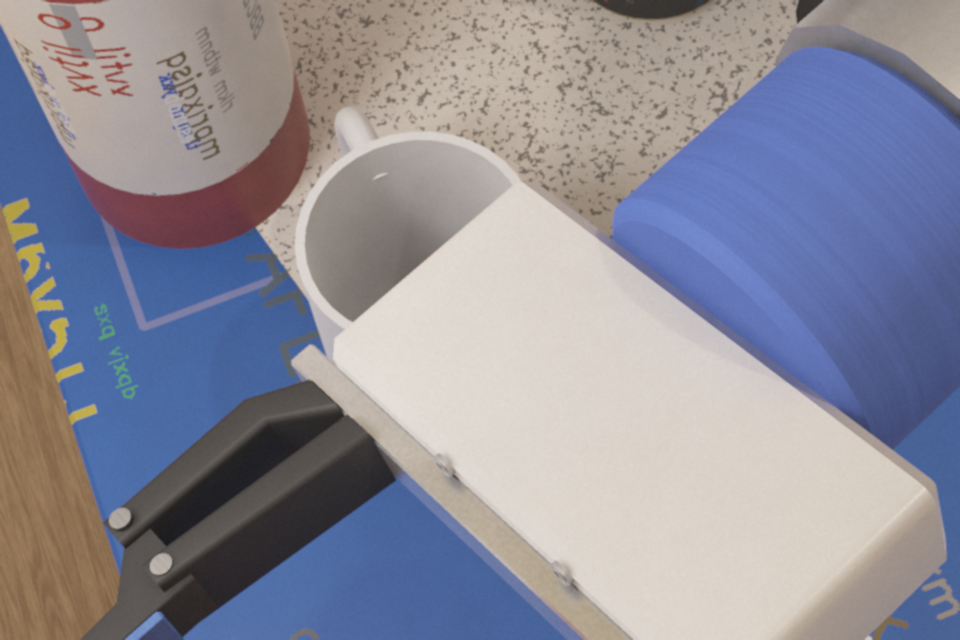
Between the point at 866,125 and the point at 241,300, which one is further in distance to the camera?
the point at 241,300

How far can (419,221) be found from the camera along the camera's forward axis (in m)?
0.676

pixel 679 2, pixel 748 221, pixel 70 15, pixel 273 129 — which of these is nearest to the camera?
pixel 748 221

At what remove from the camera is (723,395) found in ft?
1.191

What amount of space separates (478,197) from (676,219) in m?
0.292

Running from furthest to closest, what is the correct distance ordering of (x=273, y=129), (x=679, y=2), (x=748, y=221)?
(x=679, y=2)
(x=273, y=129)
(x=748, y=221)

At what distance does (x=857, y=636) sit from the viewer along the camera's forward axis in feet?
1.153

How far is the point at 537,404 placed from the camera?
37.3 cm

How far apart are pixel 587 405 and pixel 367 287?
33.3 cm

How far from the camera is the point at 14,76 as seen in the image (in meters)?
0.775

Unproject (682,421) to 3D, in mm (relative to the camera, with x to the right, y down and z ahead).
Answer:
(36, 18, 362)

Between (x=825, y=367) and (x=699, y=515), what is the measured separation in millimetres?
34

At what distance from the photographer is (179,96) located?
64.9cm

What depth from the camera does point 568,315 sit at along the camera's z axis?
0.383 m

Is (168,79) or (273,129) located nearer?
(168,79)

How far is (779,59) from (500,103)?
0.352 meters

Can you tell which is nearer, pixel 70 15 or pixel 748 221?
pixel 748 221

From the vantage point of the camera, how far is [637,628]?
0.343m

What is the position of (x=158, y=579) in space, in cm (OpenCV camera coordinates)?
(-6.0, 4.9, 37.9)

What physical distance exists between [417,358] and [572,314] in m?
0.031

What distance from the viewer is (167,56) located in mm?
629

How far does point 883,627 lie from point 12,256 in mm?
1276

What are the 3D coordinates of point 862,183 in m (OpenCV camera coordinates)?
(0.068, -0.024, 0.358)
